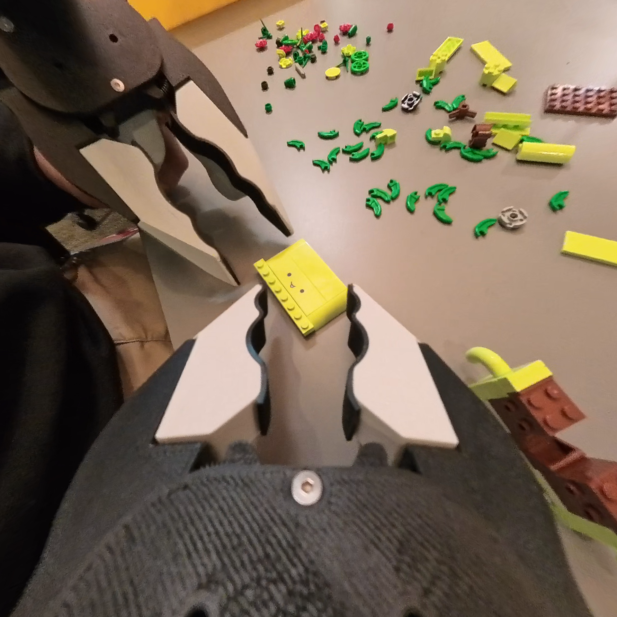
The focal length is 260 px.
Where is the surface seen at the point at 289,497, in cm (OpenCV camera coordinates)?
(-0.4, 3.6, 4.9)

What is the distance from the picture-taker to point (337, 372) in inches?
6.11

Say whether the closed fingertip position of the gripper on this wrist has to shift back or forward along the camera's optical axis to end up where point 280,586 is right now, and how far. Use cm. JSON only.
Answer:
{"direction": "back", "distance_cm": 11.4}

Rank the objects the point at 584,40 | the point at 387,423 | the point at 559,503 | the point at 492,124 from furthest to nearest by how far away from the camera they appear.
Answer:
the point at 584,40
the point at 492,124
the point at 559,503
the point at 387,423

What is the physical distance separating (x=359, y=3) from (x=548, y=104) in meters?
0.283

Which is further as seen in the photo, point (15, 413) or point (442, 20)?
point (442, 20)

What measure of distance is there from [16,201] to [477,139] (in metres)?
0.361

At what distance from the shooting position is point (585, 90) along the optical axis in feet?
0.699

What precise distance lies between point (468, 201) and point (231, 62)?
0.330 m

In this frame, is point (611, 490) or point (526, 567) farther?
point (611, 490)

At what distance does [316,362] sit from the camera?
6.27 inches

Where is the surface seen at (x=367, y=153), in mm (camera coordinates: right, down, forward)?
(50, -133, 221)

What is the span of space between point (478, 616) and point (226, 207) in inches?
9.63

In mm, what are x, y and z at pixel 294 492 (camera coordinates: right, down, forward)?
(-3, 35, 50)

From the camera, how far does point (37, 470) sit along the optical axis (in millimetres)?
134

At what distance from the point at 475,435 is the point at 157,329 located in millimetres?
241

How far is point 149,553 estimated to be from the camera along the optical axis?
0.042 meters

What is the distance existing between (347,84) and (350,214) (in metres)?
0.172

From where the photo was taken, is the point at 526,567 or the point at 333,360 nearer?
the point at 526,567

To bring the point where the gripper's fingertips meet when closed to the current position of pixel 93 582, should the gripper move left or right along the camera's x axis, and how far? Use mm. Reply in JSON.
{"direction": "left", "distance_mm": 32}

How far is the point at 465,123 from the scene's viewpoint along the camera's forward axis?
223 millimetres

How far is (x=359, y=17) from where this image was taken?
0.315 metres

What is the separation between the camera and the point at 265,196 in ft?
0.553

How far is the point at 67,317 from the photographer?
179 mm

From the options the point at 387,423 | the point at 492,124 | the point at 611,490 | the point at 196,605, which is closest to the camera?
the point at 196,605

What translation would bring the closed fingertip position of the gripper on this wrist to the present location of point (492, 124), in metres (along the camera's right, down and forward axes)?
(0.150, -0.135, 0.058)

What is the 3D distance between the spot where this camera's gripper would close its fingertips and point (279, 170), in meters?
0.136
